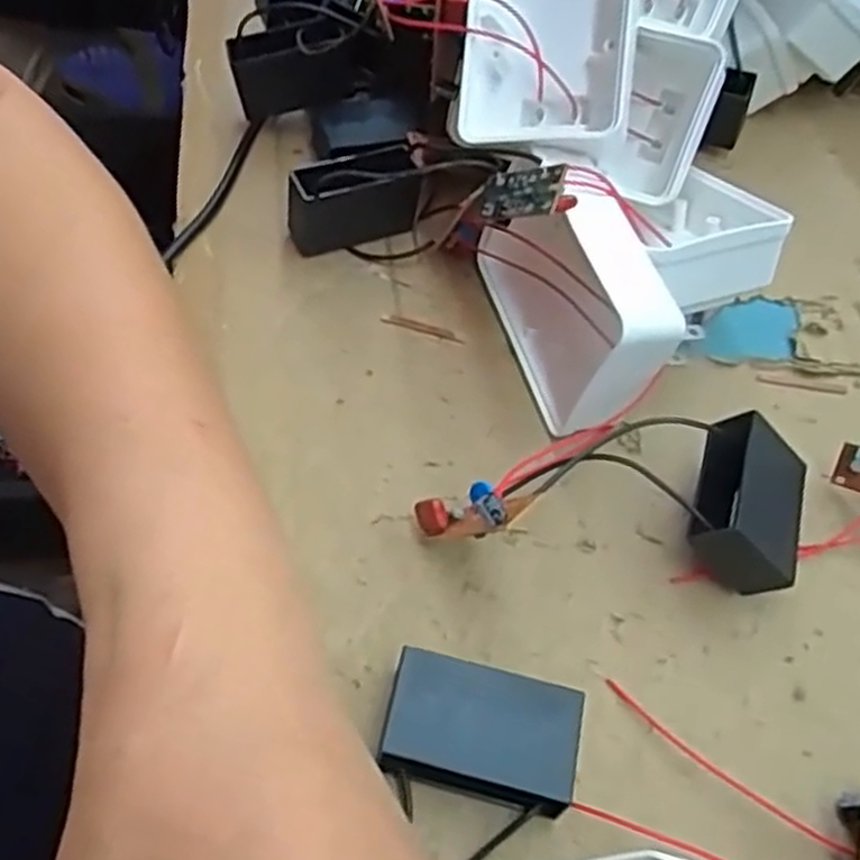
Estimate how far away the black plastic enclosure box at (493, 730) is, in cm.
21.7
